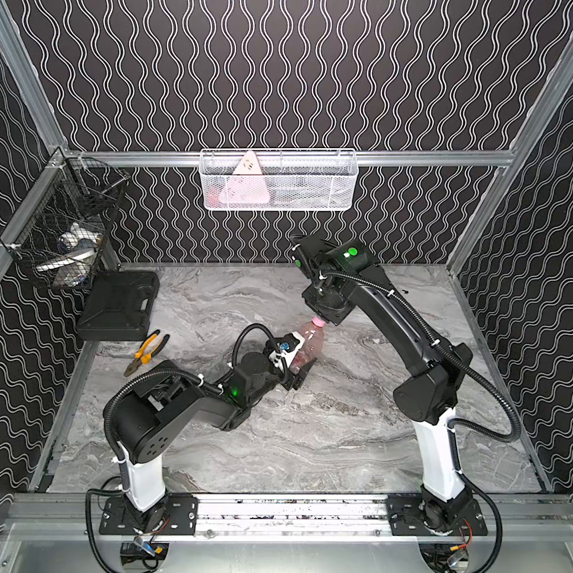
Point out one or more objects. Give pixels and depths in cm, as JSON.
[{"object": "aluminium frame post", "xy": [0, 20], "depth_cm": 70.9}, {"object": "black plastic tool case", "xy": [116, 304], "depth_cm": 105.8}, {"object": "white items in mesh basket", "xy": [71, 265], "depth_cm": 75.1}, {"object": "black wire mesh basket", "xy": [59, 243], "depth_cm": 86.0}, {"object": "pink triangular card", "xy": [247, 185], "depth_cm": 89.9}]
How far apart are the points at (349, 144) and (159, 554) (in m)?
1.06
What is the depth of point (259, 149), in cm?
96.3
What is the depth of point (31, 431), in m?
0.84
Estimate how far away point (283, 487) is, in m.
0.80
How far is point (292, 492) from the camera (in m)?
0.80
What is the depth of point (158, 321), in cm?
109.1
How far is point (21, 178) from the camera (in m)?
0.81
